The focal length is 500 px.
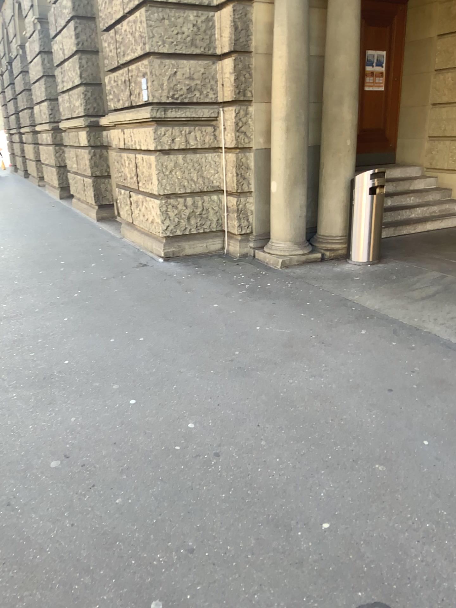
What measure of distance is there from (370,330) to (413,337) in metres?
0.32

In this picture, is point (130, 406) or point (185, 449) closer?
point (185, 449)

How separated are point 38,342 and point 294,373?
1.99 meters

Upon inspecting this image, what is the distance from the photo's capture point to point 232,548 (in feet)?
6.30

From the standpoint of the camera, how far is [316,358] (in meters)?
3.49

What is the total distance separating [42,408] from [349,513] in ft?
5.96

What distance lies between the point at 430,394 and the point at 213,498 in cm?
152

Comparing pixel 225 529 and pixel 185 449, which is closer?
pixel 225 529

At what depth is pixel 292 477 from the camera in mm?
2307

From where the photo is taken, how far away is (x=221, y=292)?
493 cm

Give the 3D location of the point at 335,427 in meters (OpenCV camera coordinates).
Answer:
(0.58, 0.70, 2.68)

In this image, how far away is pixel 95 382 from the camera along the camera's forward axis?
3.23 m

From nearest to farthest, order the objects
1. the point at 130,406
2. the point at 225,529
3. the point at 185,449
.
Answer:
1. the point at 225,529
2. the point at 185,449
3. the point at 130,406

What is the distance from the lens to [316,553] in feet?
6.20

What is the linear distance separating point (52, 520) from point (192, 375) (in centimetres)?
139

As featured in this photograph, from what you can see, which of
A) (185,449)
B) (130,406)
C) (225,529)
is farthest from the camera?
(130,406)

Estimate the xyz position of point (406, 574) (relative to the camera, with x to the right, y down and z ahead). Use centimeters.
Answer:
(64, 100, 180)

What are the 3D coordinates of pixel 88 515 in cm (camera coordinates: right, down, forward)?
(-58, 91, 209)

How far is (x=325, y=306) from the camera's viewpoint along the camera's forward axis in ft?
14.5

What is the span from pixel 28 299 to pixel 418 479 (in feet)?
12.5

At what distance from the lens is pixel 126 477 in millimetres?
2324

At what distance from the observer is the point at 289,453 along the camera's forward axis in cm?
248
